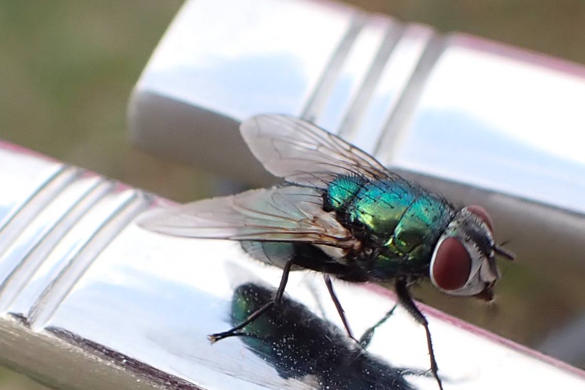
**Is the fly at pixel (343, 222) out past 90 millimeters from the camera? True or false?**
False

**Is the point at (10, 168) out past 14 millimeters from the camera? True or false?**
True

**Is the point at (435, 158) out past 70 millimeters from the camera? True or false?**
False

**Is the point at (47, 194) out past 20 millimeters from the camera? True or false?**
True

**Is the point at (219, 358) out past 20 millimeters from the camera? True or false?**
True

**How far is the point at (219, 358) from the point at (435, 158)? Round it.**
1 centimeter

